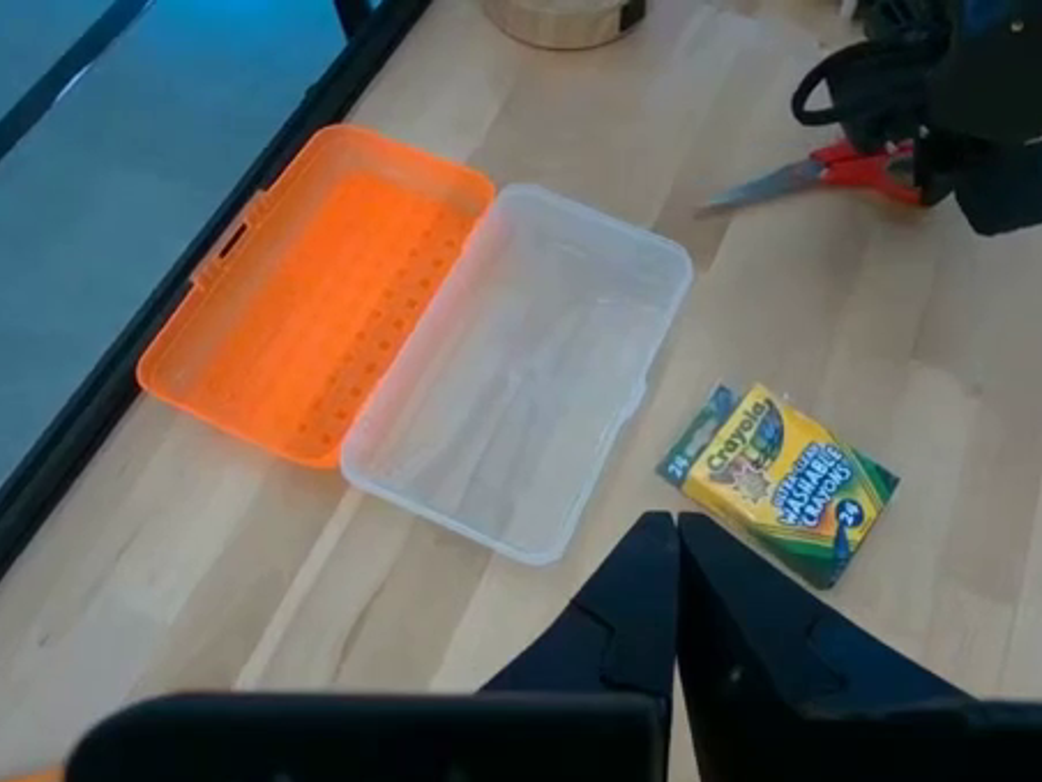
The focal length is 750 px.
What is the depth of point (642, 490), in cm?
43.7
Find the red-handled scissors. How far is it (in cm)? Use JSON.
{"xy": [854, 171], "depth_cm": 52.7}
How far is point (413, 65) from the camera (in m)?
0.562
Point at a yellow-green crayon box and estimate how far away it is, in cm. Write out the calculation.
Location: (761, 464)
Edge pixels: (696, 418), (863, 537)
Apparent size = √((863 - 696)² + (537 - 418)²) = 205 px
Real size ≈ 11.8 cm
Distance from the camera = focal length · real size / apparent size = 750 · 11.8 / 205 = 43.2 cm
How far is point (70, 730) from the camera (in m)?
0.378
